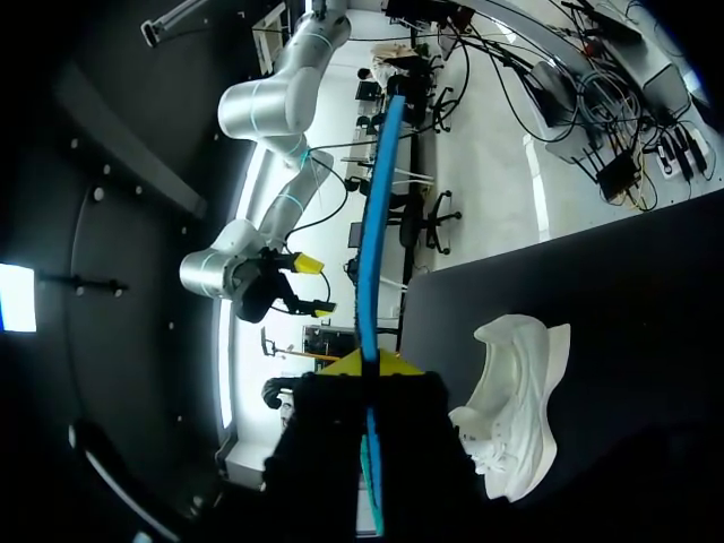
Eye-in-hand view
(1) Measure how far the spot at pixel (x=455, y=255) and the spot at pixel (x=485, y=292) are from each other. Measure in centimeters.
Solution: ~187.3 centimeters
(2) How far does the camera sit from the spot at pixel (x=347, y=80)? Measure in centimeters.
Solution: ~366.8 centimeters
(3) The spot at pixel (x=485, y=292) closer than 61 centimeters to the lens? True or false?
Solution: true
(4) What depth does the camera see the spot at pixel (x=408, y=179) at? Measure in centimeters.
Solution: ~324.2 centimeters
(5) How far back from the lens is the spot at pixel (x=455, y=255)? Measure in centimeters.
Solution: ~218.3 centimeters
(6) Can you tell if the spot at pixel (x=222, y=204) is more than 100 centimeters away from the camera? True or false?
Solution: true
